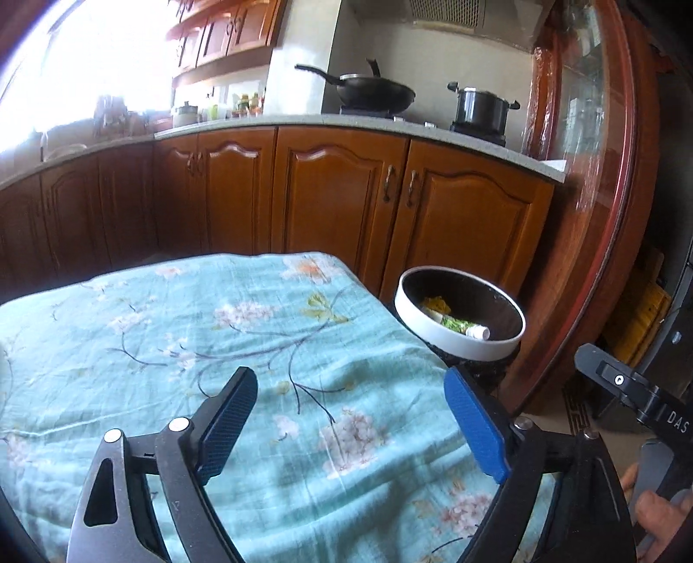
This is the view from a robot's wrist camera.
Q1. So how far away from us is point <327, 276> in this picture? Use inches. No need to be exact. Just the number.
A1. 16

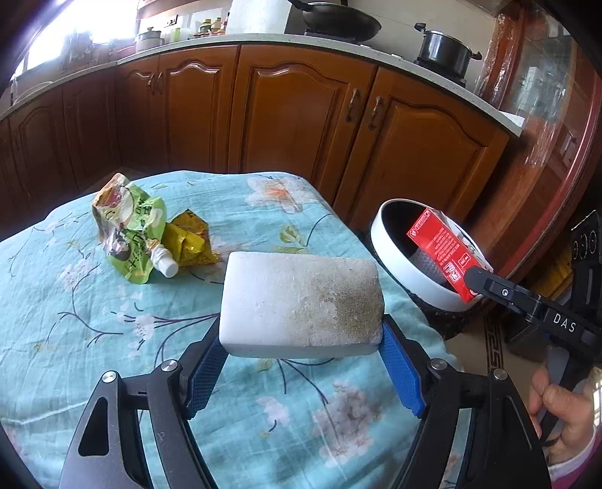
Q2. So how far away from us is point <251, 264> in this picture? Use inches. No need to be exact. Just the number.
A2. 4

